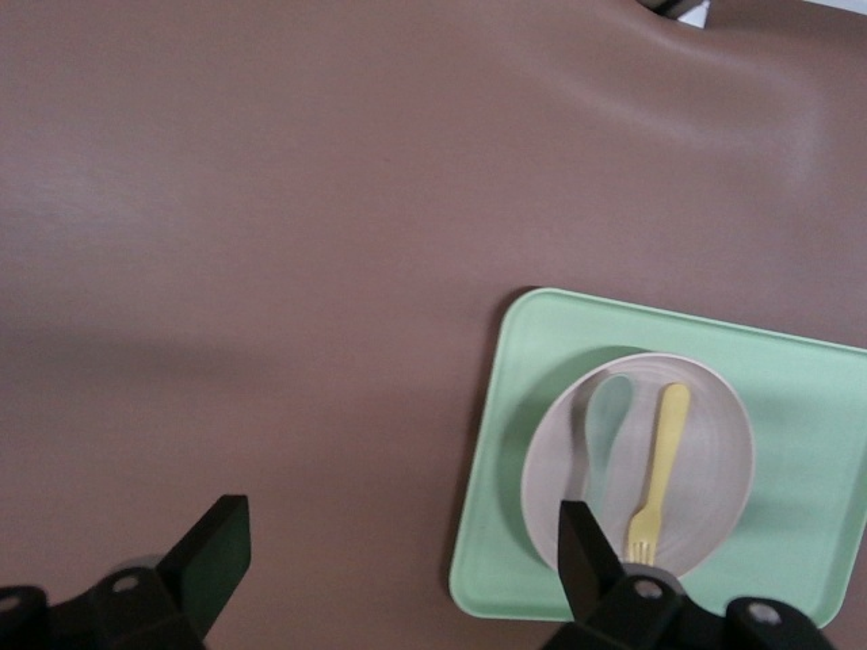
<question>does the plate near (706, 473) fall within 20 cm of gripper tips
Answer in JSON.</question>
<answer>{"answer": false}</answer>
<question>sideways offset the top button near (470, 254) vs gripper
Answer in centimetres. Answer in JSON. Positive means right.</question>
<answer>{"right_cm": null}</answer>
